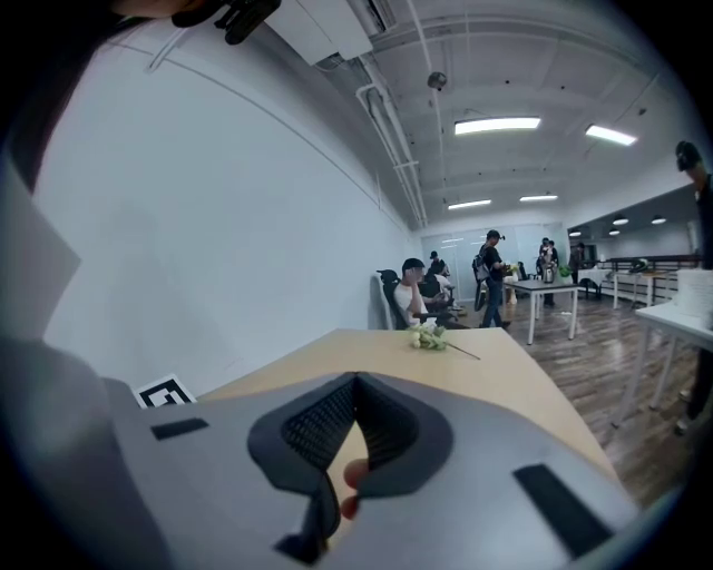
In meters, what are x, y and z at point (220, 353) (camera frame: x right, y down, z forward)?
(-0.501, 0.241, 0.488)

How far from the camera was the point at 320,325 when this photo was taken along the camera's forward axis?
101.7 cm

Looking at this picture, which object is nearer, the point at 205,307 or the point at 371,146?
the point at 205,307

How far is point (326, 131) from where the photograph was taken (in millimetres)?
1259

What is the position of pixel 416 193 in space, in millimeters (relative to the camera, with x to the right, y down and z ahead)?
(1186, -1924, 3076)

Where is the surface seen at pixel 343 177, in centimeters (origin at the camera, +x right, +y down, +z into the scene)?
(-13.7, -105.4, 144.5)

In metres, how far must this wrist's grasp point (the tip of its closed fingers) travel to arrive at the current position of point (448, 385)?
0.444

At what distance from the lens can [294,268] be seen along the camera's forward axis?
875 millimetres

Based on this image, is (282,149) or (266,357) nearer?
(266,357)

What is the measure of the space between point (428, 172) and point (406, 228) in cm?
156.9

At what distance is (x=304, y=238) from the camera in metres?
0.960

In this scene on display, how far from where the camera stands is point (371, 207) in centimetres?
204.2

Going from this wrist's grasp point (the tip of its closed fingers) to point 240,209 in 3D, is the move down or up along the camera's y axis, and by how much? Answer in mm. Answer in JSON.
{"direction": "up", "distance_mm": 387}

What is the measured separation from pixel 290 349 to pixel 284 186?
2.916 ft

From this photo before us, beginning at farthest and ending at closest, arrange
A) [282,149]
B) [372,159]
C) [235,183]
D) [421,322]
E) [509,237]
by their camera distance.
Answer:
[509,237] → [372,159] → [421,322] → [282,149] → [235,183]

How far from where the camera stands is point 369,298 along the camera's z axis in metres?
1.702

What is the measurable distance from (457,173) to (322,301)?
15.642 ft

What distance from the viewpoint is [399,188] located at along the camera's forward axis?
3826 millimetres

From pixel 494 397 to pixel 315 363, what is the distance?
61.3cm

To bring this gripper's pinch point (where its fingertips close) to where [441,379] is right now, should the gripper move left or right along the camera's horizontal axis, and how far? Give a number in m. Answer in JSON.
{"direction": "right", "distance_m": 0.255}

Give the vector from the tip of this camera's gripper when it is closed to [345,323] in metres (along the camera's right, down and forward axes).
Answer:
(-0.085, 0.225, 1.166)

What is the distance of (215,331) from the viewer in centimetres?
48.9

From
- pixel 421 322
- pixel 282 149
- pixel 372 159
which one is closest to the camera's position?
pixel 282 149

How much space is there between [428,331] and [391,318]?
1669 mm

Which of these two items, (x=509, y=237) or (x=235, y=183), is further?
(x=509, y=237)

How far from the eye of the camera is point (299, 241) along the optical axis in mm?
915

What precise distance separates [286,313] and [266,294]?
0.476 feet
